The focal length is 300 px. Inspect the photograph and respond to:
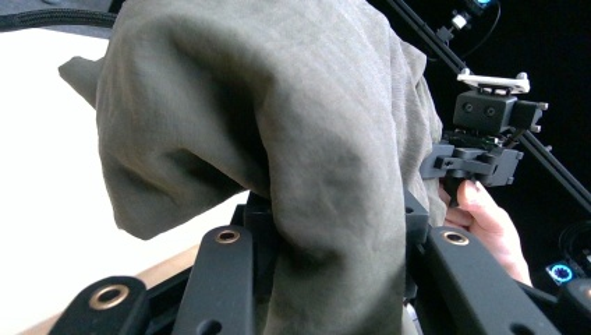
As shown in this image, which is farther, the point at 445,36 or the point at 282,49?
the point at 445,36

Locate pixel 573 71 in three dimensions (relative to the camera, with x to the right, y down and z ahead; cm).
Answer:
(93.1, -32.1, 100.8)

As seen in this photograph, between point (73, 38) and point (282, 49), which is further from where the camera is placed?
point (73, 38)

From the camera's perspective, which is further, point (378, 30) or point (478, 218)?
point (478, 218)

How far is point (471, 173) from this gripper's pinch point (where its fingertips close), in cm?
16.6

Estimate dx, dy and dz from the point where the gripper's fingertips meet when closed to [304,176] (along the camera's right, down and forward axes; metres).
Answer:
(-0.008, -0.006, -0.048)

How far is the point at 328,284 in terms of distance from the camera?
69 mm

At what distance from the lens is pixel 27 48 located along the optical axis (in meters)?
0.350

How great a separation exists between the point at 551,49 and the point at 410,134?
125.4 cm

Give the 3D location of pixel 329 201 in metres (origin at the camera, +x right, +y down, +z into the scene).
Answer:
(0.007, 0.007, 0.067)

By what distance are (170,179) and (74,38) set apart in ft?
1.509

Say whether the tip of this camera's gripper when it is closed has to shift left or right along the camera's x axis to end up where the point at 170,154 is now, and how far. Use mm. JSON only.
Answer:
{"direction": "left", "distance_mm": 41}

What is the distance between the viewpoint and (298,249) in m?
0.070

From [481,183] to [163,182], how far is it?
23.4 centimetres

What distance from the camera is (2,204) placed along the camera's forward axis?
9.56 inches

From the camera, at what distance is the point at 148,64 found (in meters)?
0.066

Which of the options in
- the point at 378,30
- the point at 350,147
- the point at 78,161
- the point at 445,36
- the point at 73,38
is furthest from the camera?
the point at 445,36

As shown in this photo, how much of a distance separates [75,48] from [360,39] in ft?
1.507

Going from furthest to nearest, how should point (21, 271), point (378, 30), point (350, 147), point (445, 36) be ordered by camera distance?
point (445, 36), point (21, 271), point (378, 30), point (350, 147)

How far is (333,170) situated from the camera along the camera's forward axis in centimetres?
6.5

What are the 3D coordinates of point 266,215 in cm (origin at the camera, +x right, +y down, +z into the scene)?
(-0.7, 1.2, 7.7)

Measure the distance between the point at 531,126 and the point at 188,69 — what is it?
26.5 centimetres

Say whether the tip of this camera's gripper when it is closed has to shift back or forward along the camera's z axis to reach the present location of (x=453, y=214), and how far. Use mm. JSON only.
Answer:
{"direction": "forward", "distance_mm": 150}

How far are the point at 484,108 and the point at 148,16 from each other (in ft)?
0.855

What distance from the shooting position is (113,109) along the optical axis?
0.242 ft

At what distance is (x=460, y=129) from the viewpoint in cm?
27.3

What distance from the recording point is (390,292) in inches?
2.76
